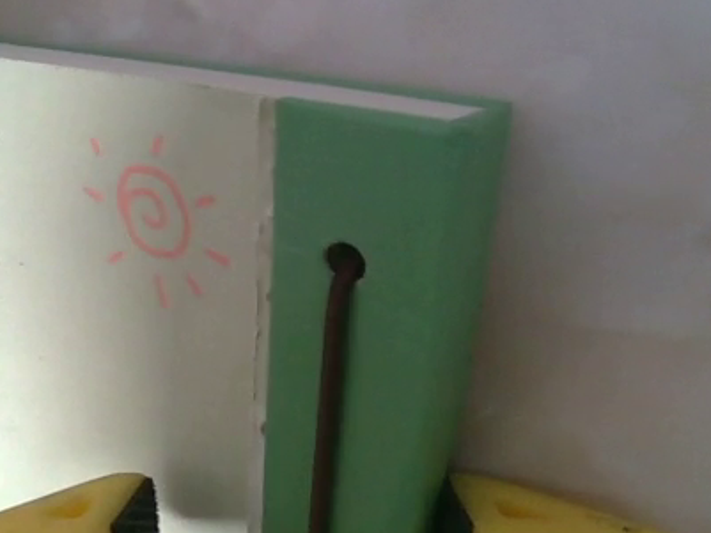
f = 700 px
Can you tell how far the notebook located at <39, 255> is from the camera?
roughly 92 millimeters
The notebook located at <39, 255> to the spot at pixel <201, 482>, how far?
roughly 38 millimeters
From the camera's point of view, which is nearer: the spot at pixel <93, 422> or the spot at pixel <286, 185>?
the spot at pixel <286, 185>
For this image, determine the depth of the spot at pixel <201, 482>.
roughly 93 millimeters
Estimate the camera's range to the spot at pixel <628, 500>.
roughly 84 millimeters
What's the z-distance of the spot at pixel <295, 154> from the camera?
roughly 69 millimeters
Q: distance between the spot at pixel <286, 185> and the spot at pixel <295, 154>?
roughly 3 millimeters
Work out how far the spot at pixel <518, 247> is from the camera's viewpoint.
roughly 80 millimeters
